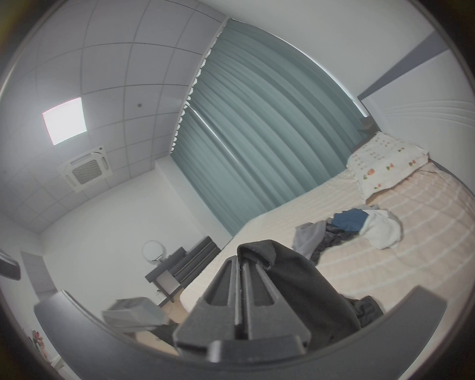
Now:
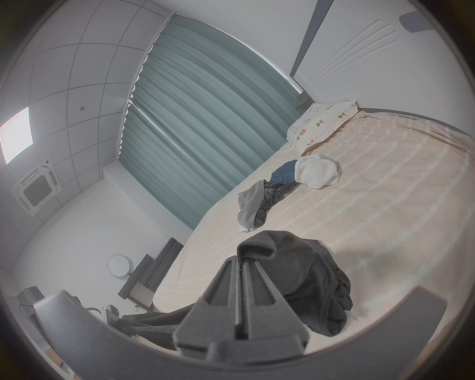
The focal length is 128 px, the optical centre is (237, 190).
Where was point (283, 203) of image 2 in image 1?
[340, 250]
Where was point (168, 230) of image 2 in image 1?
[206, 229]
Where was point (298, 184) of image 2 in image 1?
[360, 236]
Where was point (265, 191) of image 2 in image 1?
[326, 234]
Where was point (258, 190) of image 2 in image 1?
[318, 232]
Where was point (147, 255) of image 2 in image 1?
[181, 248]
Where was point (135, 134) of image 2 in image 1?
[189, 135]
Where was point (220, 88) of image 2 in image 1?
[279, 100]
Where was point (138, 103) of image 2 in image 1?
[195, 106]
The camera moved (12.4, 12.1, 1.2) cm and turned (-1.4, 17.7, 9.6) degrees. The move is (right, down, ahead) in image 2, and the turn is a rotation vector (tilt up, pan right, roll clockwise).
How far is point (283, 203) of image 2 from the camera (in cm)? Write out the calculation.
Match in image 1: (340, 250)
Lens distortion: too large to triangulate
Estimated depth ~ 53.0 cm
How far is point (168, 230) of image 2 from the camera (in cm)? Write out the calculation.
Match in image 1: (206, 229)
Lens distortion: too large to triangulate
Estimated depth ~ 264.6 cm
